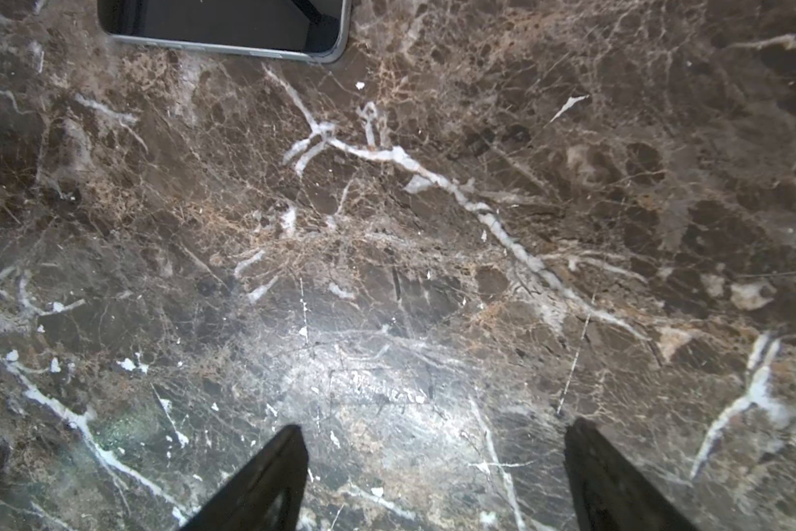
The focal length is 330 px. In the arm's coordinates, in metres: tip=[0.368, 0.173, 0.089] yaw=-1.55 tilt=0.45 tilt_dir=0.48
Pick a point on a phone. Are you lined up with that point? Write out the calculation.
Phone: pixel (248, 6)
Spot straight below the gripper: (464, 347)
Offset right in the picture ≈ -0.112 m
Offset up in the picture ≈ 0.162 m
Picture right, in the arm's axes = (cos(yaw), sin(yaw)) = (cos(-1.55), sin(-1.55)) = (0.021, -1.000)
Picture up, in the arm's axes = (-sin(yaw), cos(yaw)) = (1.000, 0.021)
Move = offset right · picture right + offset up · picture up = -0.112 · (0.021, -1.000) + 0.162 · (1.000, 0.021) = (0.160, 0.115) m
New position = tip + move = (0.368, 0.173) + (0.160, 0.115) = (0.528, 0.288) m
Length of the move = √(0.160² + 0.115²) = 0.197 m
Lined up (within 0.02 m)? 0.197 ≥ 0.02, so no
